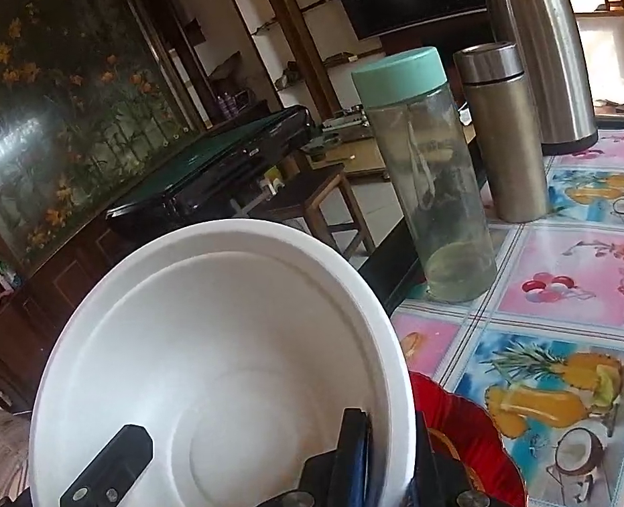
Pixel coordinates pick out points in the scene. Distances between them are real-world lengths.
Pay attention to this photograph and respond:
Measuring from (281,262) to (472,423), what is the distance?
13.8cm

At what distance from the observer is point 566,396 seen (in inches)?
8.56

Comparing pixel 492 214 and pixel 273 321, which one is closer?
pixel 273 321

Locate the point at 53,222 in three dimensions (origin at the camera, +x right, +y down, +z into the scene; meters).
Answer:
(-1.802, -0.279, 2.462)

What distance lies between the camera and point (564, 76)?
1.459 ft

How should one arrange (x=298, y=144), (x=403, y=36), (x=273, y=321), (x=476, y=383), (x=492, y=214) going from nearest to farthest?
(x=273, y=321)
(x=476, y=383)
(x=492, y=214)
(x=298, y=144)
(x=403, y=36)

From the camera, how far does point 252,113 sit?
3335 mm

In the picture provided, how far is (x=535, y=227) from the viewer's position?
0.381 meters

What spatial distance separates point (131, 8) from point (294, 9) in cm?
140.4

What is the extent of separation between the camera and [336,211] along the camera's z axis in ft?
7.383

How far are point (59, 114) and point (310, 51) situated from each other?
1.862 metres

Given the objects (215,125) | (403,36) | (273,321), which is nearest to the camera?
(273,321)

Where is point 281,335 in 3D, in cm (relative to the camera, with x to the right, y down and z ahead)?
(-1.2, 3.1, 15.7)

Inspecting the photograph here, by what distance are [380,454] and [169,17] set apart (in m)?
3.831

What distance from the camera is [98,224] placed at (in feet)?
8.621

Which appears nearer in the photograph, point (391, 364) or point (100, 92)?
point (391, 364)

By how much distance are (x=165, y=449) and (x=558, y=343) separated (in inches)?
10.39

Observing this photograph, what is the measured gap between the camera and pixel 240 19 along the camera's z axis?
2796 mm

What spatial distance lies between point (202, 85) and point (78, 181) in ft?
4.374

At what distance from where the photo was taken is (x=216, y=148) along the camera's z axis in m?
1.907

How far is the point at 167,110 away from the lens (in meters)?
3.117

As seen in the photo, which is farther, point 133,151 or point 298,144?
point 133,151

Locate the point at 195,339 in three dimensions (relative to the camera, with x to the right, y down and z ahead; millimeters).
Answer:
(-51, 35, 171)
